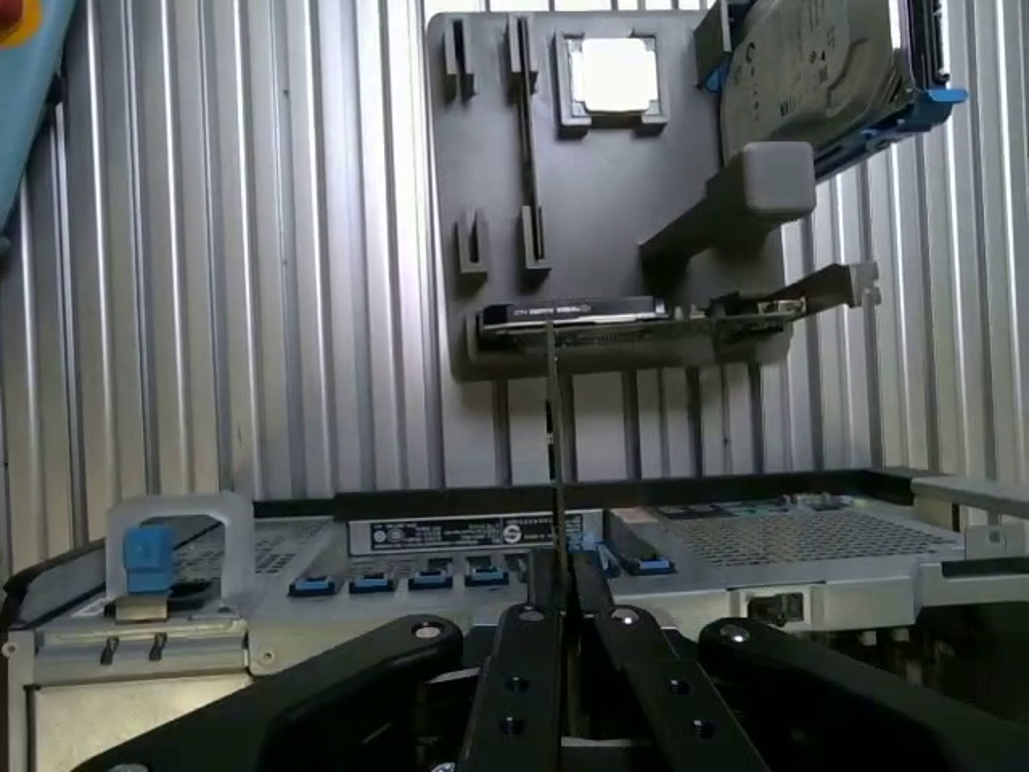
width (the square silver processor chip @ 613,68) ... 5.0 centimeters.
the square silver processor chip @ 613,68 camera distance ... 36.2 centimeters.
